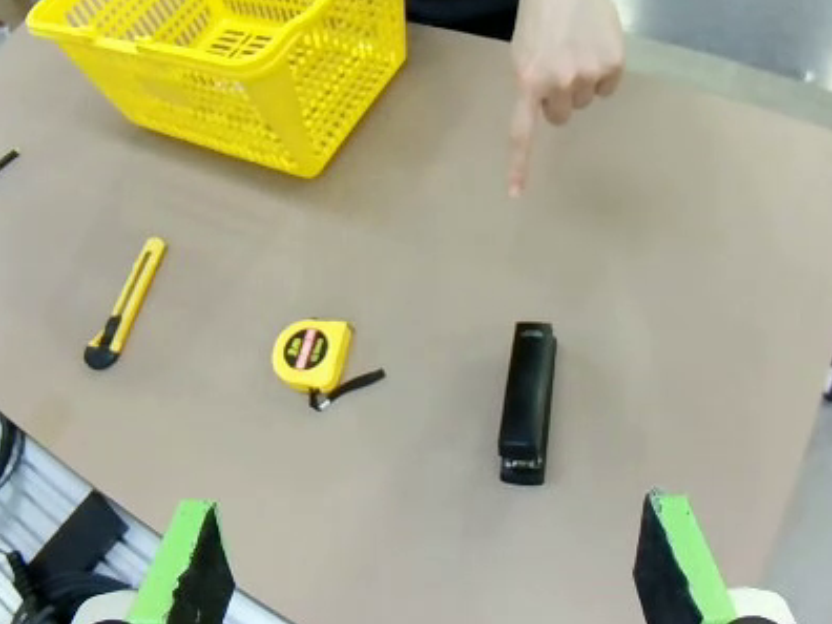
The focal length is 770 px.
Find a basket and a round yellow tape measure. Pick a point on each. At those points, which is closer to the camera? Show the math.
Basket: at (236, 15), depth ≈ 89.4 cm
Round yellow tape measure: at (309, 356), depth ≈ 61.1 cm
Compare the depths: 61.1 < 89.4
Closer: round yellow tape measure
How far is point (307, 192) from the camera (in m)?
0.73
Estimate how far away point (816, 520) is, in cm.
130.6
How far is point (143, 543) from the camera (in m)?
0.73
